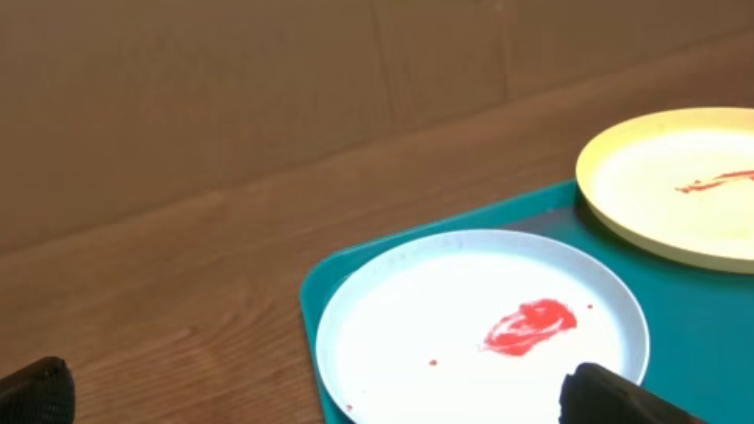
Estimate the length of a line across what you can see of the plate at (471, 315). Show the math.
Actual span ≈ 18.0 cm
Opposite edges: (316, 350), (648, 350)
Span in the image = 648 − 316 = 332 px
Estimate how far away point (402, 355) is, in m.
0.32
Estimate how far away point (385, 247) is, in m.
0.41
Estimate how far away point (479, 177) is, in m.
0.49
